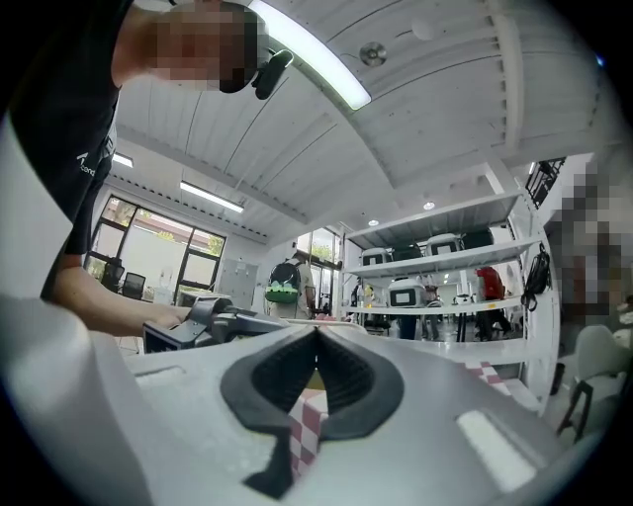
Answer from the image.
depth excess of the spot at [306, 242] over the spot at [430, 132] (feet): 18.2
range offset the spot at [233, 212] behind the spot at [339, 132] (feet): 6.9
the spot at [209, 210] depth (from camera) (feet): 12.1
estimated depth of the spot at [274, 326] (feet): 0.7
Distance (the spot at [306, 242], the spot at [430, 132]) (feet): 19.7
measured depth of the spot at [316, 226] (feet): 11.8
